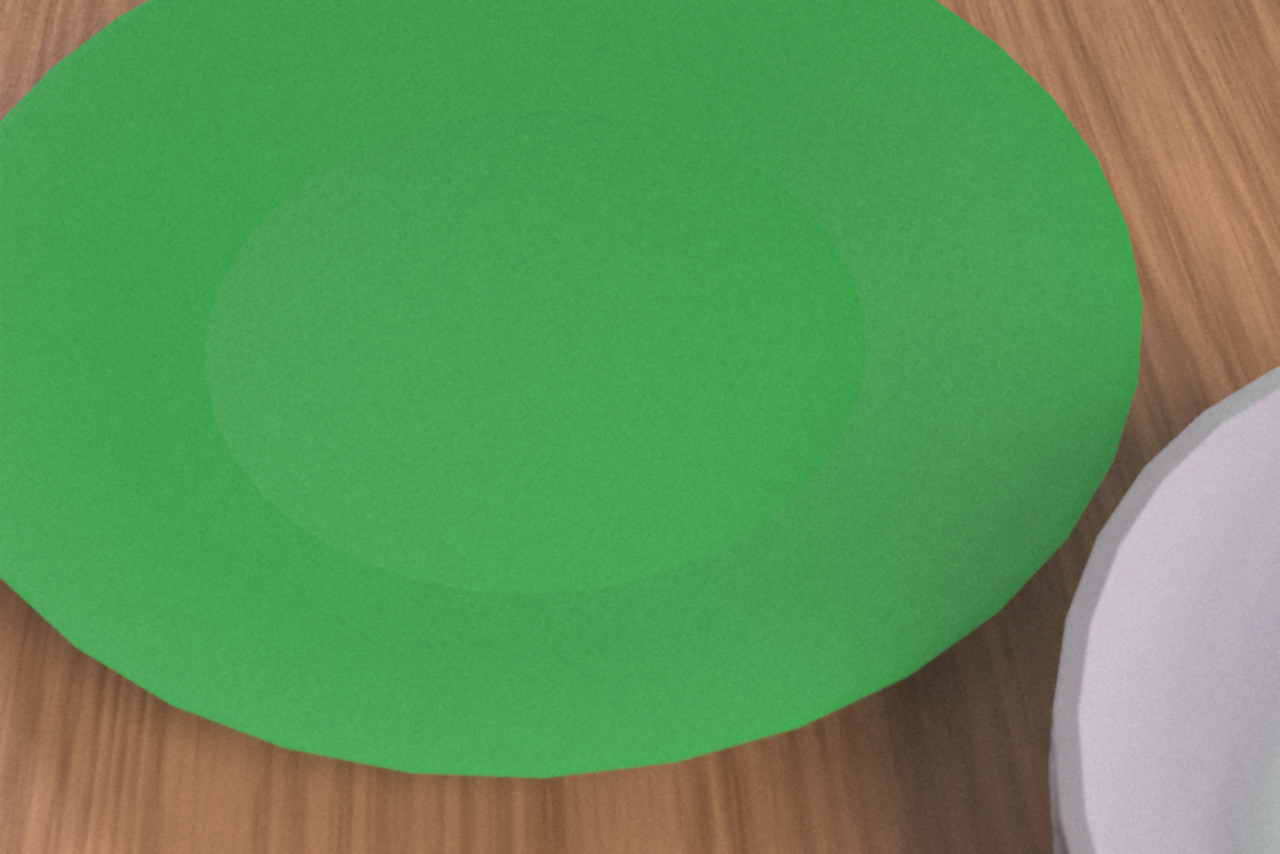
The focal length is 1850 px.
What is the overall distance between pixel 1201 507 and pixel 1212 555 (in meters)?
0.010

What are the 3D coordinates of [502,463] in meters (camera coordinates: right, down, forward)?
(-0.024, 0.006, 0.320)

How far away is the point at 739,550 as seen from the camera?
12.11 inches

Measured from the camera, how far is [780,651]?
0.280 metres

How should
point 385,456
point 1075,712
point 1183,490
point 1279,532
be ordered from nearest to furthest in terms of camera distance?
point 1075,712 → point 1183,490 → point 1279,532 → point 385,456

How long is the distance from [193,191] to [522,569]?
109 millimetres

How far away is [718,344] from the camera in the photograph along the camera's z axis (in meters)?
0.339

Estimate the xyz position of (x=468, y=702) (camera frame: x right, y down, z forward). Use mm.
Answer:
(-25, 41, 274)

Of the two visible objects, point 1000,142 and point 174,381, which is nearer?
point 174,381

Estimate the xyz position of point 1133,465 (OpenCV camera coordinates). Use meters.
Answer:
(0.087, 0.007, 0.327)

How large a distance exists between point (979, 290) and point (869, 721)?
0.088 m

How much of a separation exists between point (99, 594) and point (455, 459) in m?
0.067

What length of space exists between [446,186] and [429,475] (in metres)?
0.073

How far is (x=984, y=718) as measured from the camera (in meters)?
0.293

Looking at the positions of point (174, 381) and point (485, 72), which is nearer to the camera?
point (174, 381)

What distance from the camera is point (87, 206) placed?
0.345 m

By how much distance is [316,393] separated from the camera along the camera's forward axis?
33.0 cm

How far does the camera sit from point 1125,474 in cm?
32.5

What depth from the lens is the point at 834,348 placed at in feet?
1.111

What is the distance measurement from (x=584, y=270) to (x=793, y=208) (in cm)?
4.4

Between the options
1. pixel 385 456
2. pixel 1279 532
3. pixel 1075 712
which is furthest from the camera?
pixel 385 456

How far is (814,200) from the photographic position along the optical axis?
363 mm

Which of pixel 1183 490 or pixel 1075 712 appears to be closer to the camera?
pixel 1075 712
